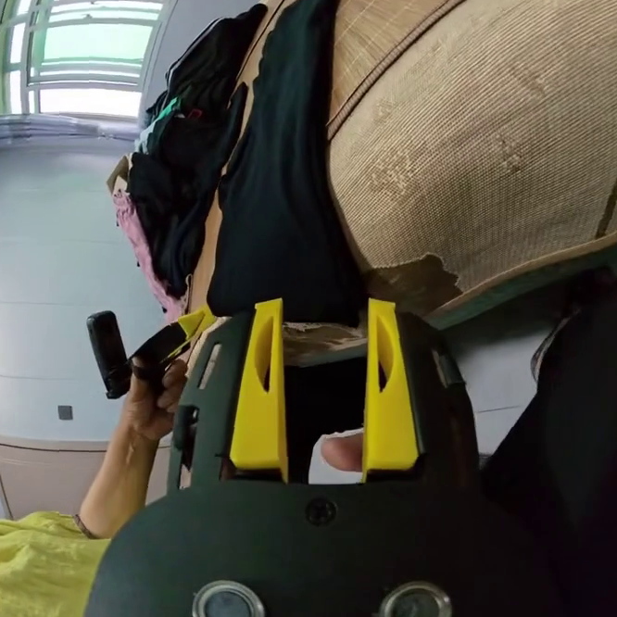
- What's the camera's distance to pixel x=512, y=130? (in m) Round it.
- 0.09 m
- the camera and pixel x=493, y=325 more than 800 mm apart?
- no
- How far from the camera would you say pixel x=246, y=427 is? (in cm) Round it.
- 7 cm
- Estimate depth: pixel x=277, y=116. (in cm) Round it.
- 24 cm
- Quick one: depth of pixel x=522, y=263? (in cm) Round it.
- 17 cm
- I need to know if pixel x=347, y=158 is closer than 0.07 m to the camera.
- no
